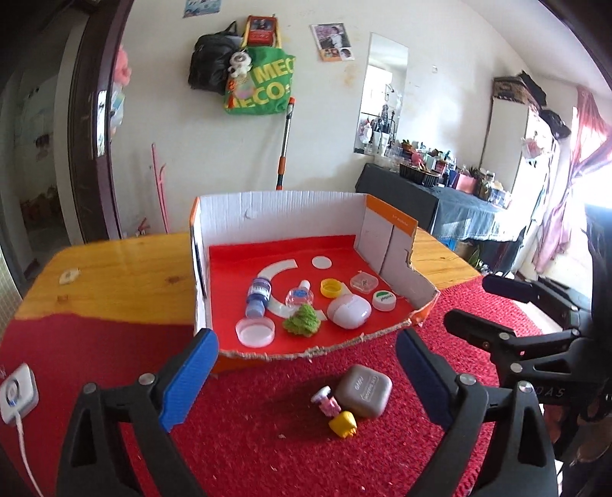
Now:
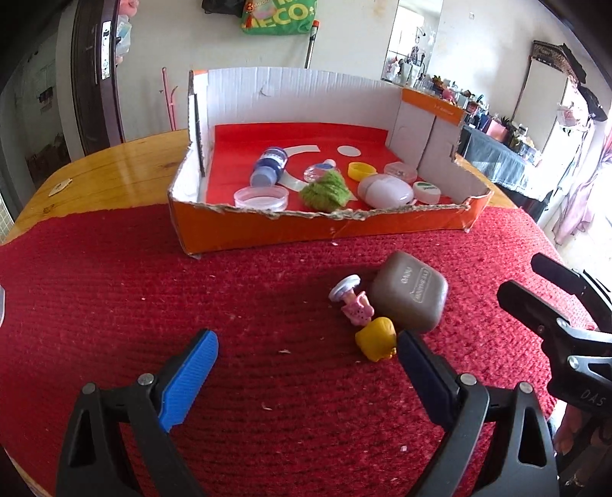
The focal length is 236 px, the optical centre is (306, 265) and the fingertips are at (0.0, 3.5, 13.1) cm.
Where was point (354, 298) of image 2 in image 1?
[328, 400]
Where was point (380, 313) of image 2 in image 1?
[344, 409]
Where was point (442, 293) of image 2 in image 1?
[386, 391]
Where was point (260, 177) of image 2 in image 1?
[253, 312]
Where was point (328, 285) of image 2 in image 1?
[308, 393]
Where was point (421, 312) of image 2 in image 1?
[369, 408]
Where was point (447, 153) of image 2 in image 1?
[403, 259]
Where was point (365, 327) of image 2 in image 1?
[335, 417]
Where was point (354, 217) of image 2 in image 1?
[320, 354]
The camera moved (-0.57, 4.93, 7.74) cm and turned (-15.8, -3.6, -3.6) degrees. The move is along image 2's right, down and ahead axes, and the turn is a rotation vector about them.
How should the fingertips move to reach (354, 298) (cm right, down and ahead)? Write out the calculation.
Same point in image 1: (328, 400)
Lens distortion: too large to triangulate
Depth by eye ~ 13.0 cm
Right of the camera = (x - centre x) * depth / focal length = (354 - 306) * 13.0 / 236 = 2.6 cm
Down from the camera = (y - centre y) * depth / focal length = (298 - 265) * 13.0 / 236 = 1.8 cm
From the fingertips = (right, down, depth) - fingertips = (2.6, 1.8, 13.0) - (0.0, 3.5, 13.1) = (2.6, -1.7, -0.1) cm
If I closed now, would that point be between the fingertips? maybe
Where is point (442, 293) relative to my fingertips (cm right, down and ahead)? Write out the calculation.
Same point in image 1: (386, 391)
Lens distortion: too large to triangulate
Depth by eye ~ 13.1 cm
Right of the camera ~ 8.6 cm
Down from the camera ~ 1.8 cm
From the fingertips = (right, down, depth) - fingertips = (8.6, 1.8, 13.1) - (0.0, 3.5, 13.1) = (8.6, -1.7, 0.0) cm
If I closed now, would that point be between the fingertips? no
